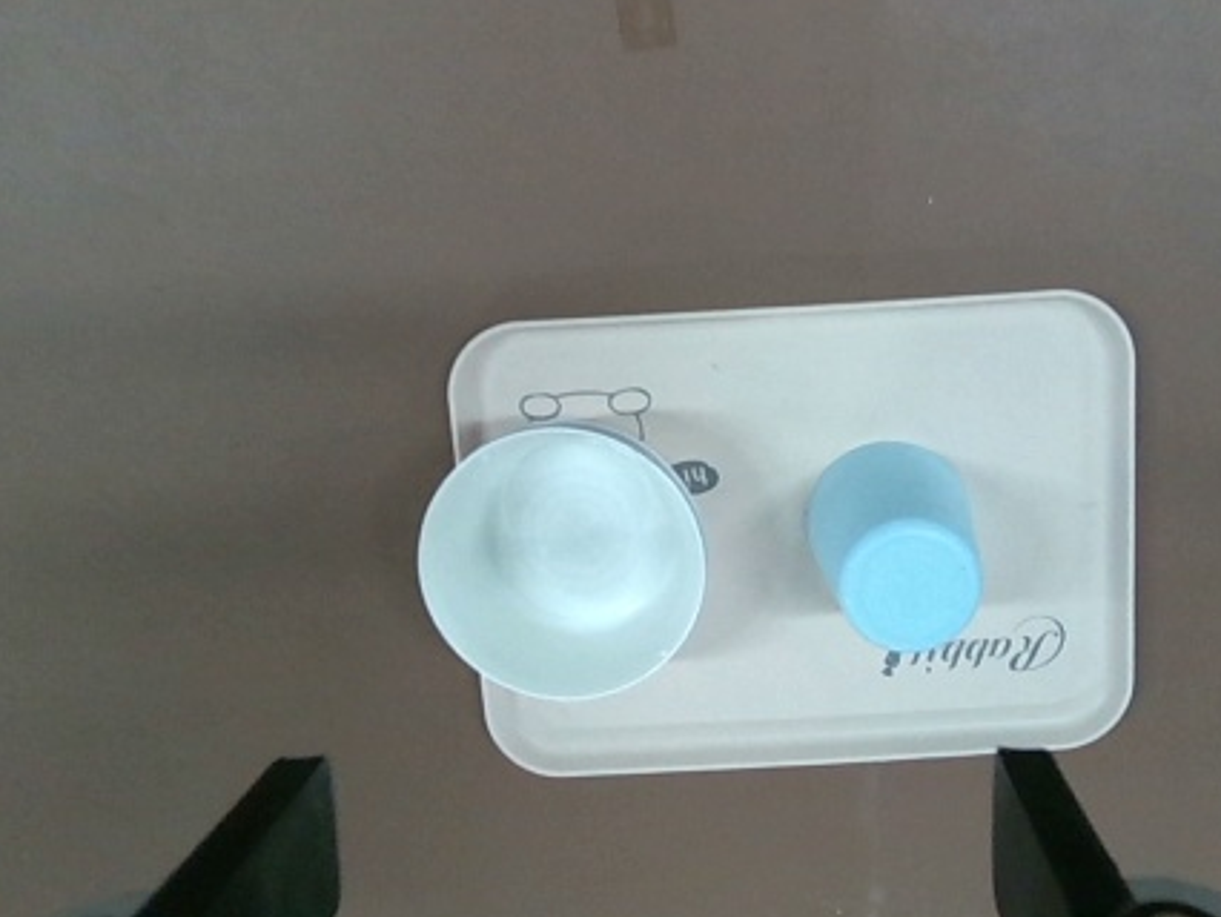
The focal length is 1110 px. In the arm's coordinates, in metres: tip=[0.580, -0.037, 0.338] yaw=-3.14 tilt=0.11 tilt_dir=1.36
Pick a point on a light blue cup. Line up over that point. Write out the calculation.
Light blue cup: pixel (892, 543)
Spot straight below the gripper: (734, 344)
Offset right in the image ≈ 0.062 m
Offset up in the image ≈ -0.063 m
Image right, in the arm's axes = (cos(yaw), sin(yaw)) = (cos(-3.14), sin(-3.14)) = (-1.000, -0.002)
Image up, in the arm's axes = (-sin(yaw), cos(yaw)) = (0.002, -1.000)
Move = offset right * image right + offset up * image up = 0.062 * (-1.000, -0.002) + (-0.063) * (0.002, -1.000) = (-0.062, 0.063) m
New position = tip + move = (0.580, -0.037) + (-0.062, 0.063) = (0.518, 0.026) m
Distance to move = sqrt((-0.062)^2 + 0.063^2) = 0.088 m
Lined up before the move (within 0.02 m)? 0.088 >= 0.02, so no
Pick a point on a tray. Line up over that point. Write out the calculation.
Tray: pixel (1007, 382)
Spot straight below the gripper: (734, 344)
Offset right in the image ≈ 0.122 m
Offset up in the image ≈ -0.018 m
Image right, in the arm's axes = (cos(yaw), sin(yaw)) = (cos(-3.14), sin(-3.14)) = (-1.000, -0.002)
Image up, in the arm's axes = (-sin(yaw), cos(yaw)) = (0.002, -1.000)
Move = offset right * image right + offset up * image up = 0.122 * (-1.000, -0.002) + (-0.018) * (0.002, -1.000) = (-0.122, 0.018) m
New position = tip + move = (0.580, -0.037) + (-0.122, 0.018) = (0.458, -0.019) m
Distance to move = sqrt((-0.122)^2 + 0.018^2) = 0.123 m
Lined up before the move (within 0.02 m)? 0.123 >= 0.02, so no
